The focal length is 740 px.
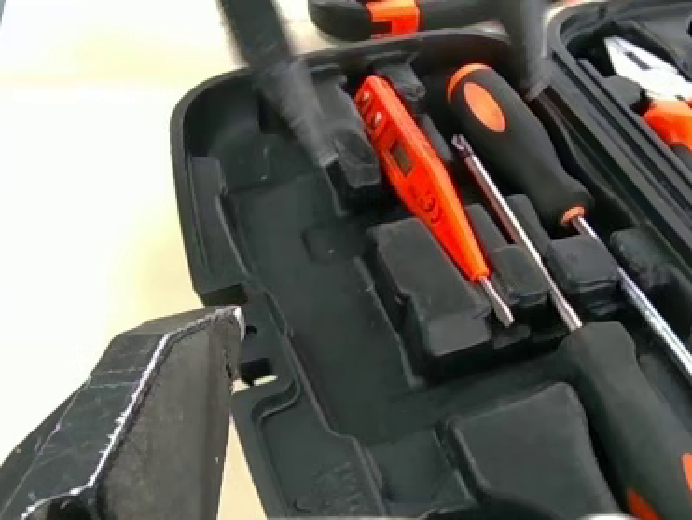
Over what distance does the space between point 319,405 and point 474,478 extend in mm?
47

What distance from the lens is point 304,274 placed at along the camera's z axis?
0.245 metres

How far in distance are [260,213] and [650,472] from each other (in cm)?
15.6

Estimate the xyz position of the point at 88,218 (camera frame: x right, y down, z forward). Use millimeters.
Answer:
(-90, -14, 273)

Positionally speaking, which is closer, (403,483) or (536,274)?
(403,483)

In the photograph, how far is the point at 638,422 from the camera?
0.587 ft

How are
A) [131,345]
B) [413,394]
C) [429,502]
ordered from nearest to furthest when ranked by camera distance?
[131,345] → [429,502] → [413,394]

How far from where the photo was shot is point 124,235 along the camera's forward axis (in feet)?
0.873

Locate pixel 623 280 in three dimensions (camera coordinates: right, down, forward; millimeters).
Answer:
(86, 6, 219)

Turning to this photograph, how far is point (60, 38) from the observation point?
0.355 m

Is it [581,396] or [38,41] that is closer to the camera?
[581,396]

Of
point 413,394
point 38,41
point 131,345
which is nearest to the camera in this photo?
point 131,345

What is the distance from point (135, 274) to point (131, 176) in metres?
0.051

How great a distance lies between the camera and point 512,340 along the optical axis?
0.213 m

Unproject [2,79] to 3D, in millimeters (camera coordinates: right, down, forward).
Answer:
(-145, -76, 333)

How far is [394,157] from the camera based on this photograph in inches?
10.17

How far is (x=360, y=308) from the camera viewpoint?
235mm

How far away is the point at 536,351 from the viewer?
0.216 metres

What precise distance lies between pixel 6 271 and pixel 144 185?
0.186 feet

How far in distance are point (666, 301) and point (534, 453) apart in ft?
0.245

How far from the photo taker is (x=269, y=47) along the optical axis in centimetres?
23.8

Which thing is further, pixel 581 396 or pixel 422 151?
pixel 422 151

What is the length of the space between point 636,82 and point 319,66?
123 mm
